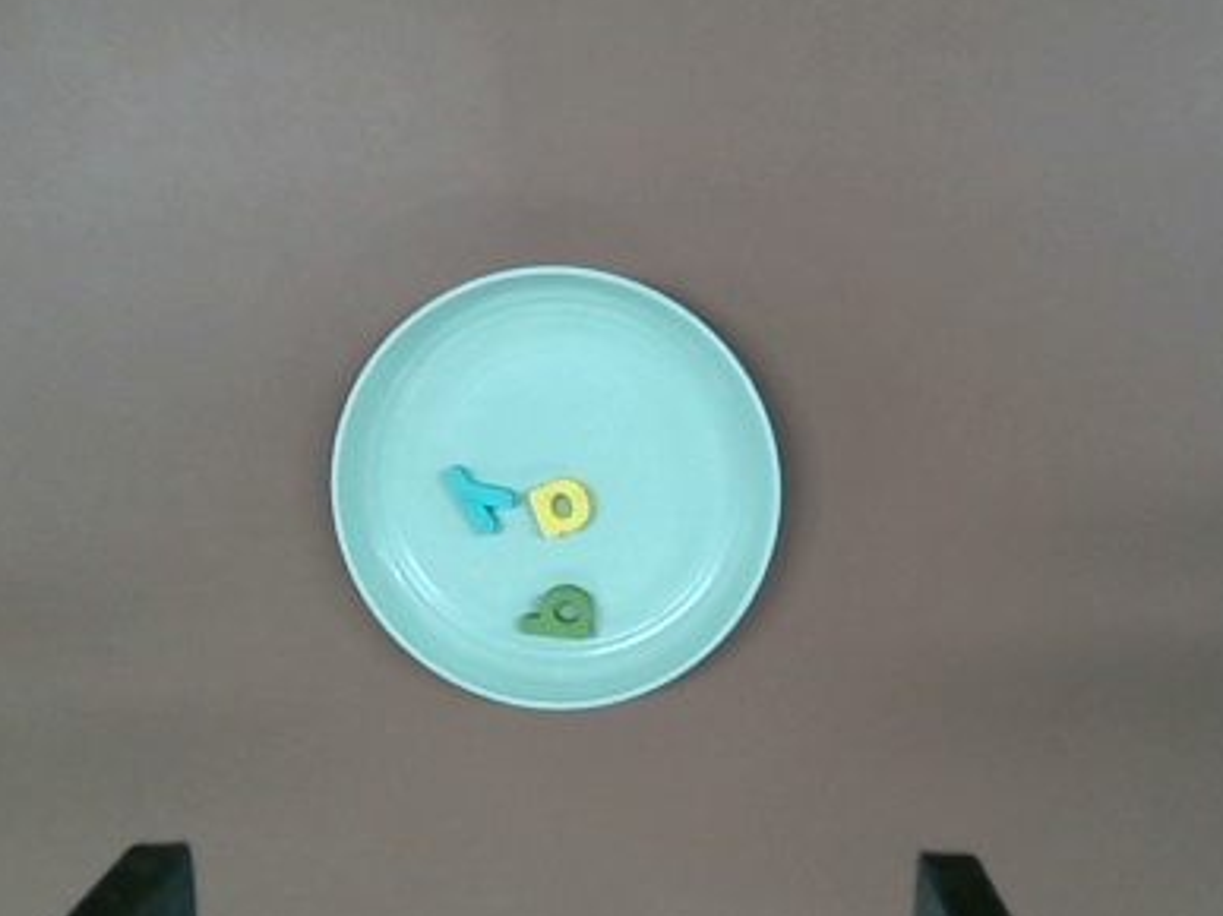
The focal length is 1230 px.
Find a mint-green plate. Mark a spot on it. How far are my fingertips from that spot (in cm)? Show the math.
Where the fingertips would meet: pixel (565, 879), depth ≈ 16.4 cm
Mint-green plate: pixel (535, 374), depth ≈ 55.1 cm
Forward = object depth − fingertip depth = 55.1 − 16.4 = 38.7 cm
Right of the fingertips ≈ -3.9 cm
Down from the fingertips ≈ -8.7 cm
Straight-line distance = √(forward² + right² + down²) = √(38.7² + (-3.9)² + (-8.7)²) = 39.9 cm
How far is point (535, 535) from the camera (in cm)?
56.4
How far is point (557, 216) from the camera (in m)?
0.55
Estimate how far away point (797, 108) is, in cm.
53.1
